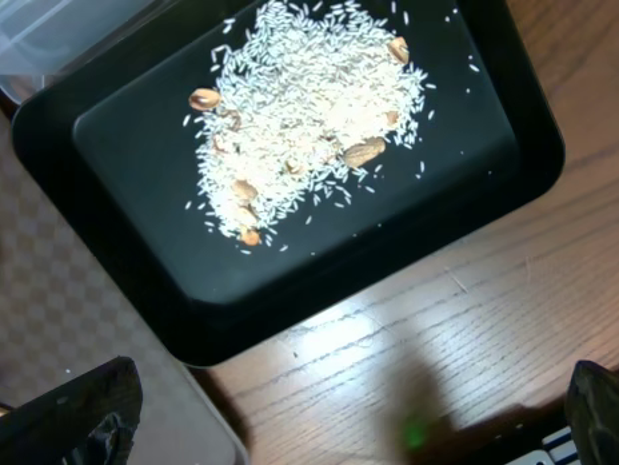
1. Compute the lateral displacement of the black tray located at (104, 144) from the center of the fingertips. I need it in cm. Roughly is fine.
Left by 16 cm.
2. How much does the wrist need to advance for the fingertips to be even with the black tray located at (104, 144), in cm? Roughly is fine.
Approximately 20 cm.
